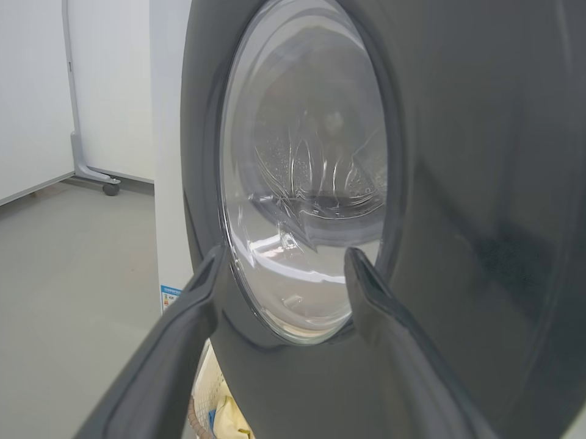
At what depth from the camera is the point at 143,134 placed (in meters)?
1.080

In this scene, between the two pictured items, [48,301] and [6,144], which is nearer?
[48,301]

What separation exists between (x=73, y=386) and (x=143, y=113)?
87.7 cm

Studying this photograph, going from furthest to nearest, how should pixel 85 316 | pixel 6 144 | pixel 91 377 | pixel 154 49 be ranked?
pixel 6 144, pixel 85 316, pixel 91 377, pixel 154 49

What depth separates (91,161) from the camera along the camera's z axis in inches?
45.74

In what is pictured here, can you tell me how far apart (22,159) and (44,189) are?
9.36 inches

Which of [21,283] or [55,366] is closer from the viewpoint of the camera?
[55,366]

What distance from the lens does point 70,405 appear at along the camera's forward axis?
0.480 metres

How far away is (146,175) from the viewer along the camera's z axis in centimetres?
116.2

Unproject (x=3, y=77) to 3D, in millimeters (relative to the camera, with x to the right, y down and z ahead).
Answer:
(-833, -411, 792)

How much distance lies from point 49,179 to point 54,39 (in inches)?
18.68

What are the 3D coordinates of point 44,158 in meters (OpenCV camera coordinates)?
(-0.864, -0.213, 0.992)

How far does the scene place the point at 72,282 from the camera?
72.2cm

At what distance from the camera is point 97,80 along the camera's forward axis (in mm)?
1012

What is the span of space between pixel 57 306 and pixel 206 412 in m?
0.454

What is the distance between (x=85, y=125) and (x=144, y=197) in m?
0.346

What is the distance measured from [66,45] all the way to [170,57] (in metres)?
0.925

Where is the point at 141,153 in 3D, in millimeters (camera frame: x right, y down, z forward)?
(-578, -253, 1118)

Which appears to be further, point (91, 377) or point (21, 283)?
point (21, 283)

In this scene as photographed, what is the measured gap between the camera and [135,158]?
113.2 cm

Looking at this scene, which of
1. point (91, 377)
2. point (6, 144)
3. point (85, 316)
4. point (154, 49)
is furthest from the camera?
point (6, 144)

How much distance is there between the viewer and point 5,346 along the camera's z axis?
21.47 inches

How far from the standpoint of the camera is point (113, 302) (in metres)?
0.692
